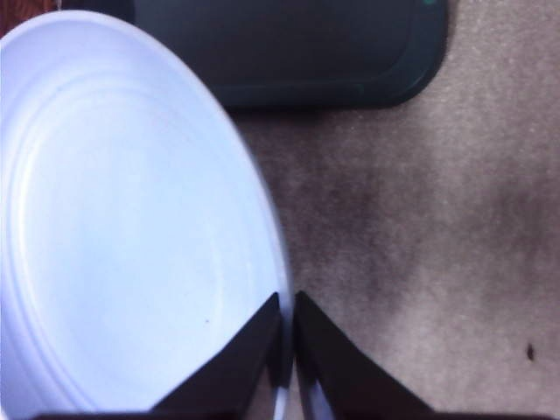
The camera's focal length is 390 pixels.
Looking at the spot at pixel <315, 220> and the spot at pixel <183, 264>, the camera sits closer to the spot at pixel <183, 264>.
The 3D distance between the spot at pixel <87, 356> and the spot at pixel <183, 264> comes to 3 in.
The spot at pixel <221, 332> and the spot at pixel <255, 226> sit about 2 in from each other.
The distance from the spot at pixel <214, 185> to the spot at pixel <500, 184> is 4 in.
